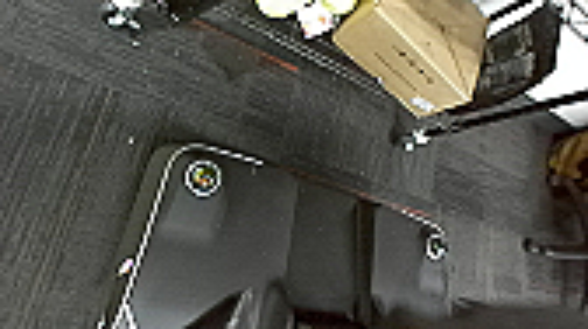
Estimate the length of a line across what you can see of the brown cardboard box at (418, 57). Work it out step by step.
Real size ≈ 31.3 cm
Opposite edges: (351, 57), (481, 57)
Size in pixels = 481 - 351 = 130 px
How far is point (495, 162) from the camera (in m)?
1.349
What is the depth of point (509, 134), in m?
1.419
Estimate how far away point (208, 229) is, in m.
0.469
